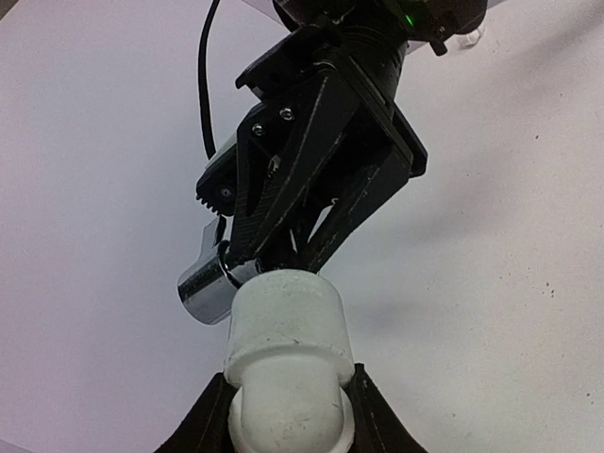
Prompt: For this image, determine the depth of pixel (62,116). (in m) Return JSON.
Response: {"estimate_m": 0.479}

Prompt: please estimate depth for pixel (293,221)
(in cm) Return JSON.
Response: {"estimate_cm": 14.2}

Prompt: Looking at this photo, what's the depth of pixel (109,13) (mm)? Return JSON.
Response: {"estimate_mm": 534}

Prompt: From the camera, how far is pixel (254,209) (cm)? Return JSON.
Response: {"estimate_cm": 13.0}

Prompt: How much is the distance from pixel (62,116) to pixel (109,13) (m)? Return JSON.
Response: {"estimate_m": 0.272}

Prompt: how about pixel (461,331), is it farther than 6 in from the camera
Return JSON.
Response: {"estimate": true}

